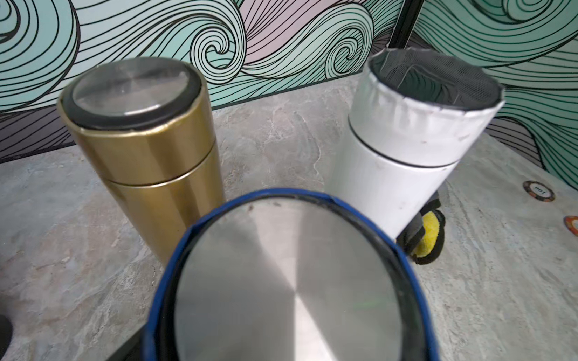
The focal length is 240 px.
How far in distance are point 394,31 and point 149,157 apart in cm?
73.2

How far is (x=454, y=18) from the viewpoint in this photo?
554 millimetres

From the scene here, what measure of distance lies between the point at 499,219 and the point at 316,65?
0.457 metres

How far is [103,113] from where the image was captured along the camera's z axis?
0.290ft

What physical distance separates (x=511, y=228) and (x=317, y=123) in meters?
0.333

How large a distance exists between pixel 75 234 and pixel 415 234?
41.8 centimetres

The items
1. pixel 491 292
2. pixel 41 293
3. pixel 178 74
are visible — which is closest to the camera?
pixel 178 74

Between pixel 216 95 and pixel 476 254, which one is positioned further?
pixel 216 95

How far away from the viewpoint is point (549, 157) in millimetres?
496

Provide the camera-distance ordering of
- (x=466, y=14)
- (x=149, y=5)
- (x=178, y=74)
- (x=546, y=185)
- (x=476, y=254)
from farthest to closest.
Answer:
1. (x=466, y=14)
2. (x=546, y=185)
3. (x=149, y=5)
4. (x=476, y=254)
5. (x=178, y=74)

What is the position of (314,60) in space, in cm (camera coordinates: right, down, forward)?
(5.8, -26.8, 58.3)

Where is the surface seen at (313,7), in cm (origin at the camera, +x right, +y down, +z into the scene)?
(4.7, -33.0, 50.3)

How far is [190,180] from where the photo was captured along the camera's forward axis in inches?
4.54

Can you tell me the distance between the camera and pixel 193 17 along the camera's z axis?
40.3 centimetres

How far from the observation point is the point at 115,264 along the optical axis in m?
0.264

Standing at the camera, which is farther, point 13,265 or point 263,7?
point 263,7

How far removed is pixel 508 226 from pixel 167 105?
459 mm

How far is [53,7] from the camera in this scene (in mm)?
307

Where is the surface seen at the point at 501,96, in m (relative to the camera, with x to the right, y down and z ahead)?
(0.092, -0.034, 0.113)

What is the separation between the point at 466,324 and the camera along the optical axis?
0.881 ft

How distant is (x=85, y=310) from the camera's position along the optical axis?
0.230 meters

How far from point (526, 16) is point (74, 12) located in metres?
0.742

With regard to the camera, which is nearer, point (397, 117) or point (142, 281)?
point (397, 117)
